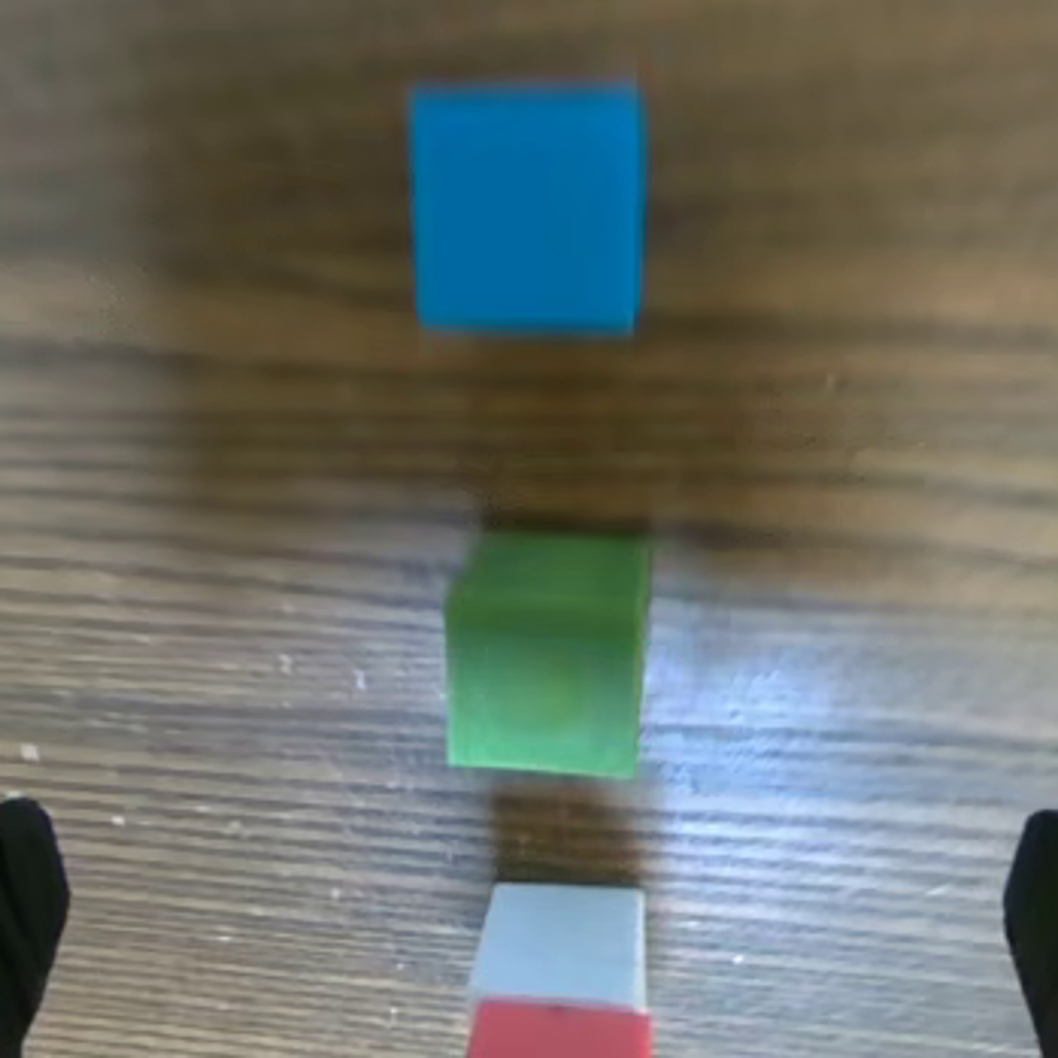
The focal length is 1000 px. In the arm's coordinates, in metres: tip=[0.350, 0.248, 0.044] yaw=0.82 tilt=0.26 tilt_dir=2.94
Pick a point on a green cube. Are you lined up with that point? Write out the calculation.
Green cube: at (544, 656)
Where the gripper would land: (570, 692)
Gap right in the image ≈ -0.003 m
Gap up in the image ≈ 0.005 m
Image right, in the arm's axes = (cos(yaw), sin(yaw)) = (cos(0.82), sin(0.82)) = (0.682, 0.731)
Image up, in the arm's axes = (-sin(yaw), cos(yaw)) = (-0.731, 0.682)
Move = gap right × image right + gap up × image up = -0.003 × (0.682, 0.731) + 0.005 × (-0.731, 0.682) = (-0.006, 0.001) m
Goal = tip + move = (0.350, 0.248) + (-0.006, 0.001) = (0.344, 0.249) m
Length of the move = √((-0.006)² + 0.001²) = 0.006 m
Lined up (within 0.02 m)? 0.006 < 0.02, so yes
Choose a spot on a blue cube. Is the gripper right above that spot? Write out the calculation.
Blue cube: at (529, 210)
Where the gripper would land: (570, 692)
Gap right in the image ≈ -0.006 m
Gap up in the image ≈ 0.060 m
Image right, in the arm's axes = (cos(yaw), sin(yaw)) = (cos(0.82), sin(0.82)) = (0.682, 0.731)
Image up, in the arm's axes = (-sin(yaw), cos(yaw)) = (-0.731, 0.682)
Move = gap right × image right + gap up × image up = -0.006 × (0.682, 0.731) + 0.060 × (-0.731, 0.682) = (-0.048, 0.037) m
Goal = tip + move = (0.350, 0.248) + (-0.048, 0.037) = (0.302, 0.285) m
Length of the move = √((-0.048)² + 0.037²) = 0.061 m
Lined up (within 0.02 m)? 0.061 ≥ 0.02, so no
